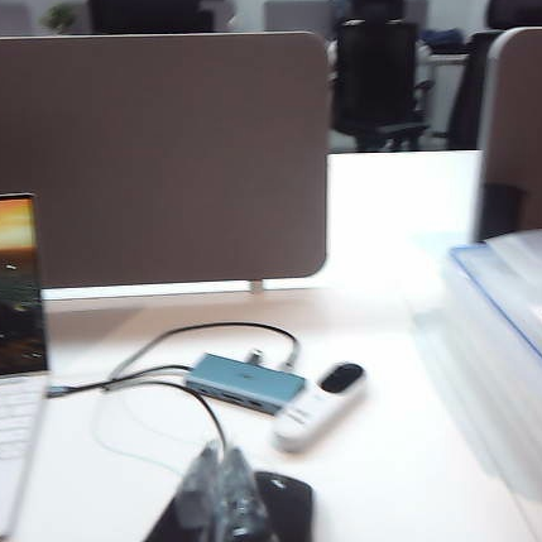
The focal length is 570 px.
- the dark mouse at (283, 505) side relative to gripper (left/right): Right.
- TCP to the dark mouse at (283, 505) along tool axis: 0.20m.
